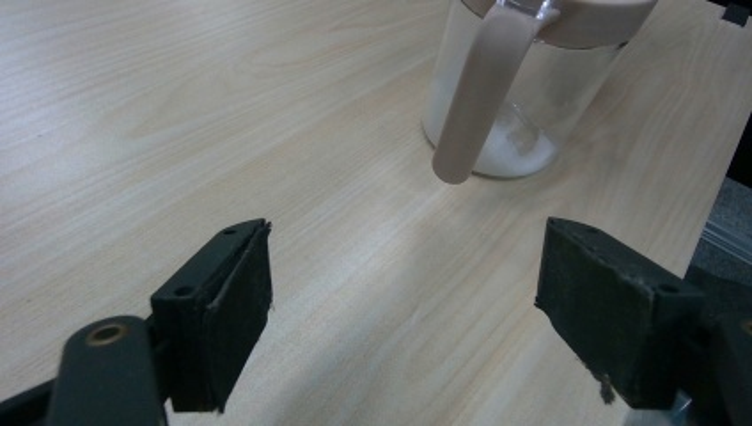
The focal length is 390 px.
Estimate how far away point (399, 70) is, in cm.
26.1
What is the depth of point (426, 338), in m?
0.148
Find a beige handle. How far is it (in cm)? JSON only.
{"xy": [502, 41], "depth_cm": 12.5}
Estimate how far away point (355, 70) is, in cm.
25.5
